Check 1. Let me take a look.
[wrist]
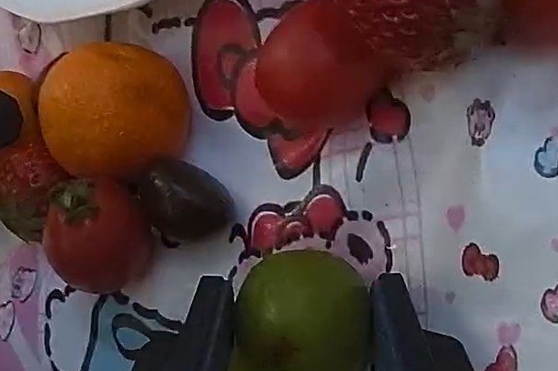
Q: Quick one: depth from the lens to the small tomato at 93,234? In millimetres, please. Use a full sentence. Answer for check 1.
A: The range from the camera to the small tomato at 93,234 is 132 millimeters.
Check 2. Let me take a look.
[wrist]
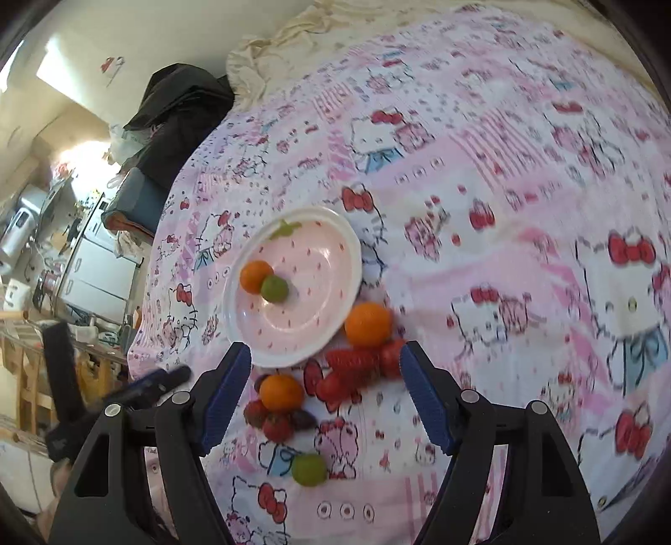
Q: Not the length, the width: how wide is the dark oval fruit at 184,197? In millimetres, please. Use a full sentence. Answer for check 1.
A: From the image, the width of the dark oval fruit at 184,197 is estimated at 20 millimeters.
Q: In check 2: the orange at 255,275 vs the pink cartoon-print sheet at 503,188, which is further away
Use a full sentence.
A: From the camera's viewpoint, the farther of the orange at 255,275 and the pink cartoon-print sheet at 503,188 is the orange.
